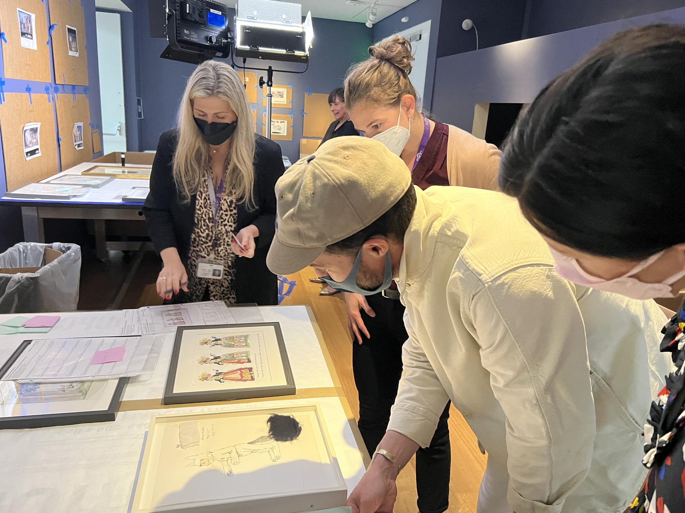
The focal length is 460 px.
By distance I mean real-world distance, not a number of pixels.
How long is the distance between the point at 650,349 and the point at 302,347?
2.82 feet

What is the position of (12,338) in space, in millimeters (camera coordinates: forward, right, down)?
(1280, -918, 228)

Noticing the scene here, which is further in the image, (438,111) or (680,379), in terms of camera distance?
(438,111)

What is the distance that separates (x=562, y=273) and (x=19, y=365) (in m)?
1.23

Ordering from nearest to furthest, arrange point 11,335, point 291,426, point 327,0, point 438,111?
point 291,426 < point 11,335 < point 438,111 < point 327,0

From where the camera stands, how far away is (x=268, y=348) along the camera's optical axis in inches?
50.9

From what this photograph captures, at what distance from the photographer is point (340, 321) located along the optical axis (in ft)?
10.4

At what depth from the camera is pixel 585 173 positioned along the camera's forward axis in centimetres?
40

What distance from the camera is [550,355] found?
0.67 metres

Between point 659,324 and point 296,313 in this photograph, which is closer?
point 659,324

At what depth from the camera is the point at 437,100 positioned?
4.40 m

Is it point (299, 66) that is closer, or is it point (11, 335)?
point (11, 335)

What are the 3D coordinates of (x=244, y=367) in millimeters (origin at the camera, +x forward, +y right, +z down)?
(1192, -255, 289)

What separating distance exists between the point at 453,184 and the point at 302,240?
945 mm

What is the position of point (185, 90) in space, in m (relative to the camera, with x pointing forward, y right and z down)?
(1.66, -0.56, -0.60)

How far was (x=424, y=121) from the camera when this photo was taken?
65.6 inches

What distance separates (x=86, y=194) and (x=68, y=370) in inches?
68.3

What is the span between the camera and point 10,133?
235 cm

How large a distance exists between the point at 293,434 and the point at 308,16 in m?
3.66

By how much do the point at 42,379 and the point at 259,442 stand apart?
1.84 ft

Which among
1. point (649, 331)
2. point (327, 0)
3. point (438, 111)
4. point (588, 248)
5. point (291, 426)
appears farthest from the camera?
point (327, 0)

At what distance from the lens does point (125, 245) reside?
378cm

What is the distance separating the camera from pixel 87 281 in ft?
11.1
